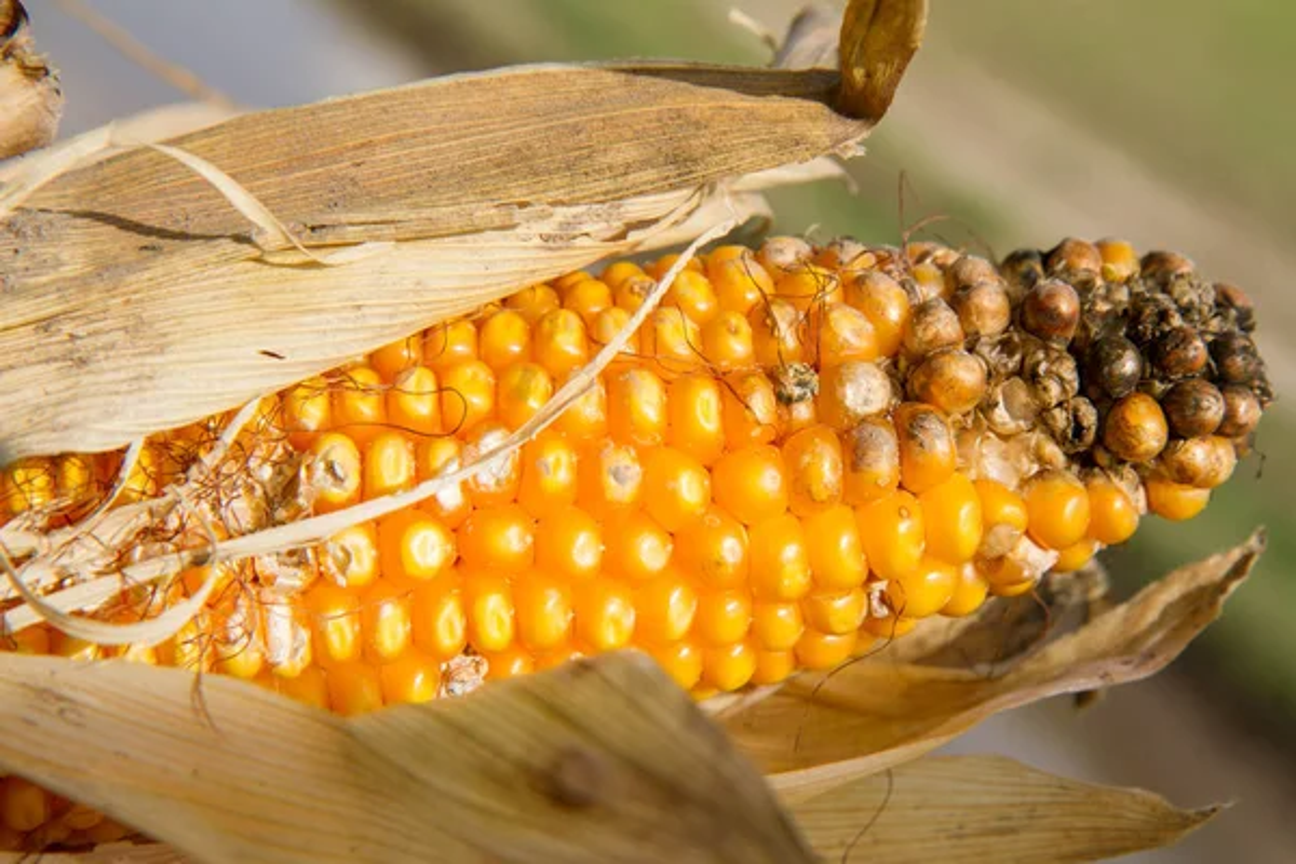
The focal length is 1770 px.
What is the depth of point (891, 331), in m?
0.186
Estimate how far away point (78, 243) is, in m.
0.180
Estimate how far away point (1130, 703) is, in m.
0.276
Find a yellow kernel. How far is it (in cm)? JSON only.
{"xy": [953, 519], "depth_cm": 18.2}
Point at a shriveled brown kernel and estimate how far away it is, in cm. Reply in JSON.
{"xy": [923, 446], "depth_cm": 17.9}
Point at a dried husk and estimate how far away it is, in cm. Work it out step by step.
Location: (962, 698)
Edge pixels: (750, 754), (1260, 551)
Apparent span = sqrt((1260 - 750)^2 + (754 - 551)^2) = 549 px
Physical span: about 6.5 cm
Depth = focal length * physical span / apparent span = 1770 * 6.5 / 549 = 21.0 cm
